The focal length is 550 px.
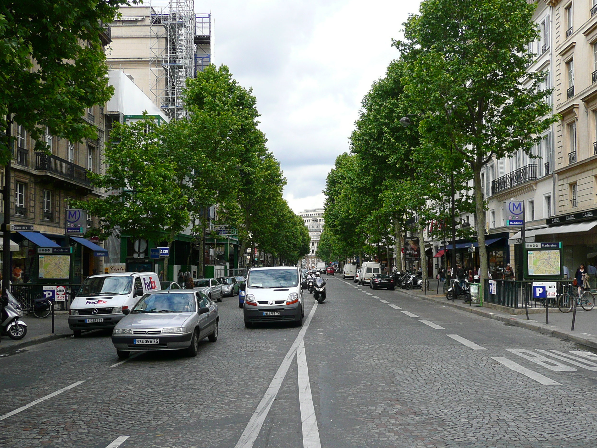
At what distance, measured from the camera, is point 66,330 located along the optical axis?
16.8m

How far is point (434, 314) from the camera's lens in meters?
20.6

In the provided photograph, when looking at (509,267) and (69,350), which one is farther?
(509,267)

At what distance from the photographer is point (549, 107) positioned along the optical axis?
23.5 m

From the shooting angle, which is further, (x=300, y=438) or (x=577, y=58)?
(x=577, y=58)

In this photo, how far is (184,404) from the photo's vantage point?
7.17 metres

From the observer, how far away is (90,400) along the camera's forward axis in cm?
762

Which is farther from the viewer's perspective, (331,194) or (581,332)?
(331,194)

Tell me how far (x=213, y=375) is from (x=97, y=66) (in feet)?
24.3

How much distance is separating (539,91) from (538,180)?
26.9 feet

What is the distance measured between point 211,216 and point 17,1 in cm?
5176

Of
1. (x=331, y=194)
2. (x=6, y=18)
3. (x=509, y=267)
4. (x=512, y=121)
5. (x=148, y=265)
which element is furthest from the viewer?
(x=331, y=194)

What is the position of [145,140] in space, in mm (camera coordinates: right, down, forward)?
(-7945, -4312, 29030)

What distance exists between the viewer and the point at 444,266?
55837 millimetres

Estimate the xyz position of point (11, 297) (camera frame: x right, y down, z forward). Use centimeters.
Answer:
(-819, 209, 1609)

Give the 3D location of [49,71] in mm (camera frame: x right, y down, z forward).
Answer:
(-5120, -3131, 11587)

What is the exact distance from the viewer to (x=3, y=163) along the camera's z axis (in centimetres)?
1171

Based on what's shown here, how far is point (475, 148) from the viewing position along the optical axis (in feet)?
81.8

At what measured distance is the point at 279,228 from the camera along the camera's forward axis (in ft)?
255

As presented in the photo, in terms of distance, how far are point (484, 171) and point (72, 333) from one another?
3641 centimetres

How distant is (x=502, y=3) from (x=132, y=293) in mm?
19070

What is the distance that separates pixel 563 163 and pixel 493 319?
1556 centimetres

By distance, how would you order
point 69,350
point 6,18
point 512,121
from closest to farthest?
point 6,18 → point 69,350 → point 512,121
